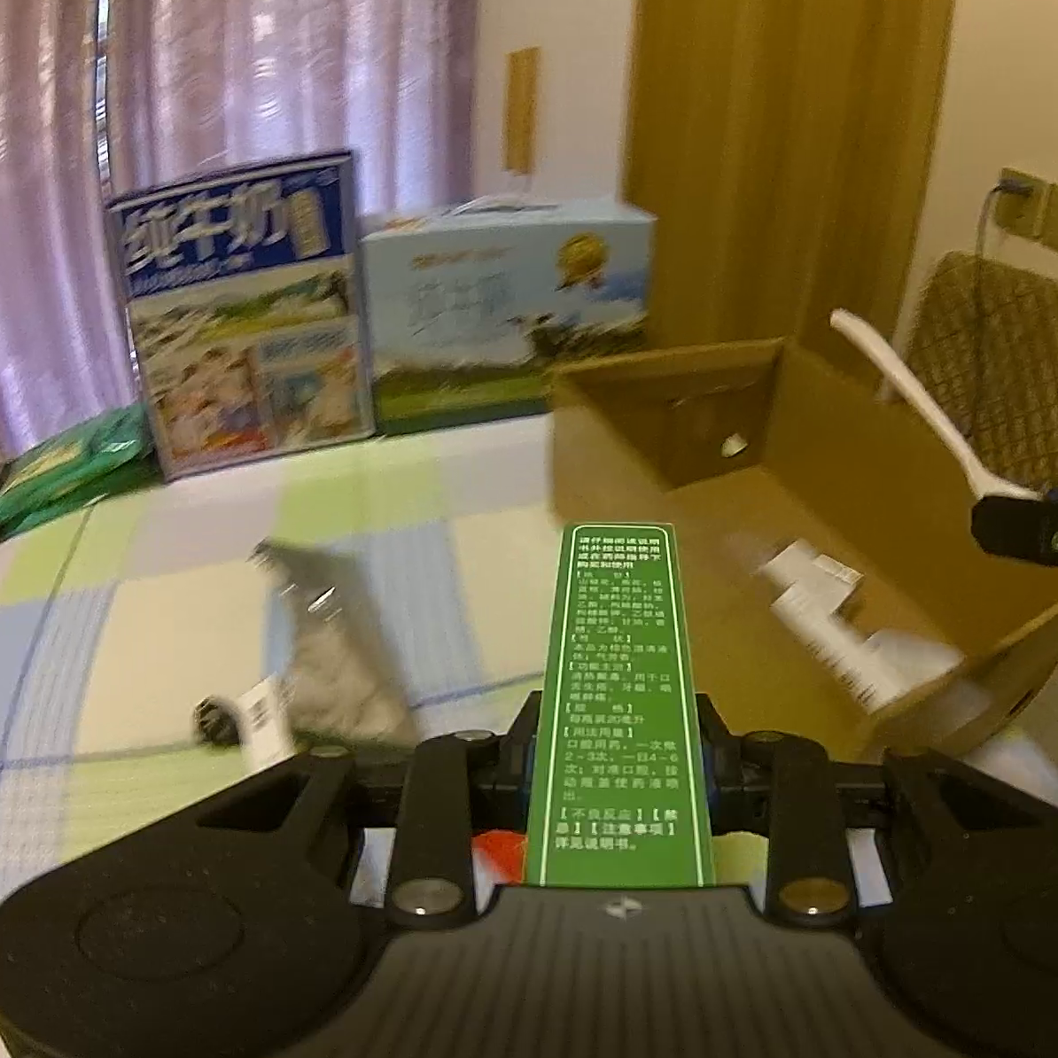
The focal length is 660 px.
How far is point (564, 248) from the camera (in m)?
0.564
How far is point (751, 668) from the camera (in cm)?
30.6
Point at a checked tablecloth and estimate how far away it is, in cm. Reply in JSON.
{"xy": [97, 617], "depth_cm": 39.5}
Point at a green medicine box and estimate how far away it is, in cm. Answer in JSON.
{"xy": [619, 689], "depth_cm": 12.3}
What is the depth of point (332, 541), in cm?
49.0
